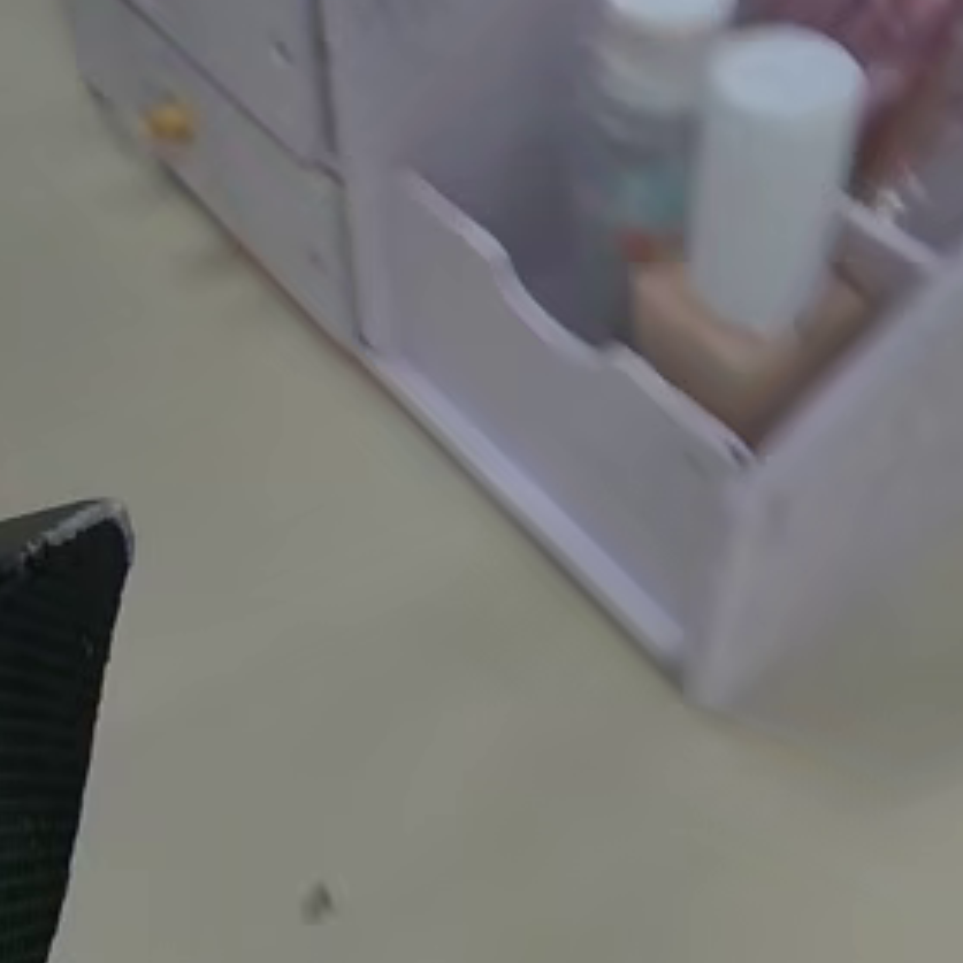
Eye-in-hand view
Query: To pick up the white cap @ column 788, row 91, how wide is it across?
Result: 0.024 metres
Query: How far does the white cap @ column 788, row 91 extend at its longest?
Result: 0.049 metres
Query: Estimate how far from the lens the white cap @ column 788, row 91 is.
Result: 0.203 metres
